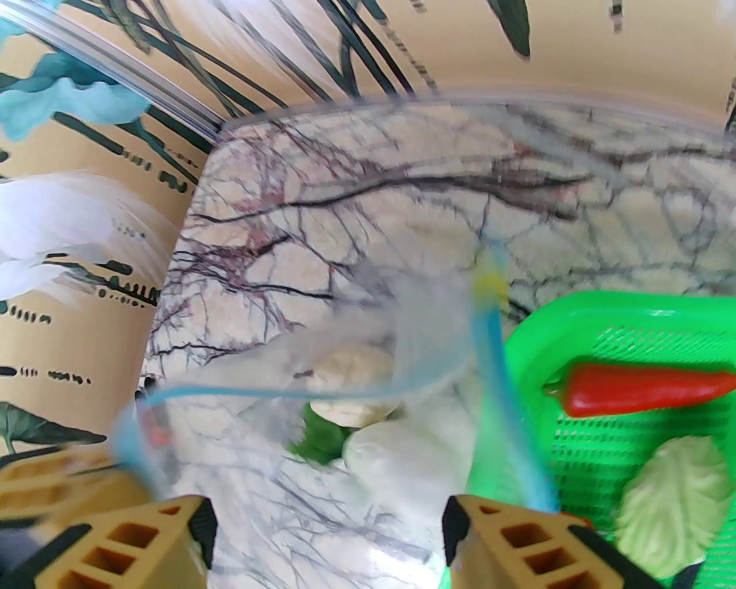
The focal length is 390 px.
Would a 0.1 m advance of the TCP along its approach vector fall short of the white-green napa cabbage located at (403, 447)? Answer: yes
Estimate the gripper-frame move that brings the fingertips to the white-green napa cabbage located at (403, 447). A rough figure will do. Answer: 2 in to the right, then 6 in down, then 6 in forward
